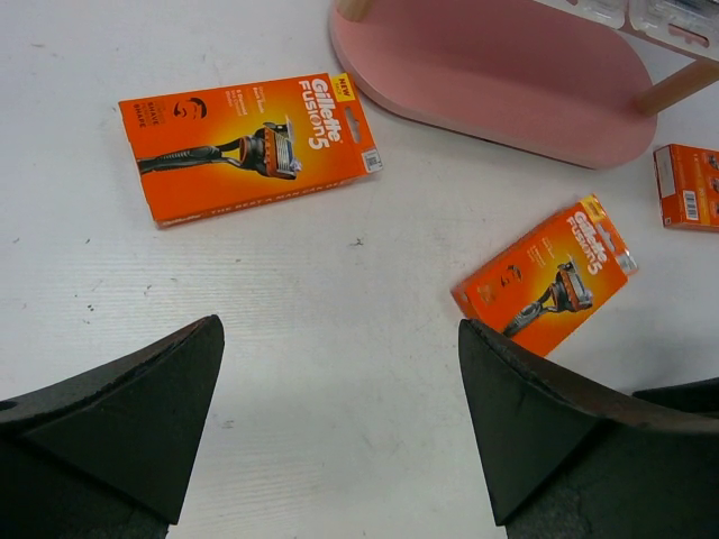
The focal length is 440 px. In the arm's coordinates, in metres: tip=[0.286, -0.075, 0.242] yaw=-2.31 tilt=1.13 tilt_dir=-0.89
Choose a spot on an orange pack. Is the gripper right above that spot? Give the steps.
Orange pack: pixel (218, 151)
Where the gripper would land: (266, 352)
Offset right in the picture: about -0.051 m
Offset up in the picture: about 0.157 m
Picture right, in the arm's axes = (cos(yaw), sin(yaw)) = (cos(-2.31), sin(-2.31)) = (-0.674, -0.739)
Picture up, in the arm's axes = (-sin(yaw), cos(yaw)) = (0.739, -0.674)
Move = offset right * picture right + offset up * picture up = -0.051 * (-0.674, -0.739) + 0.157 * (0.739, -0.674) = (0.150, -0.068) m
New position = tip + move = (0.286, -0.075) + (0.150, -0.068) = (0.436, -0.143) m
Distance to move = sqrt(0.150^2 + (-0.068)^2) = 0.165 m
Lined up (within 0.02 m)? 0.165 >= 0.02, so no
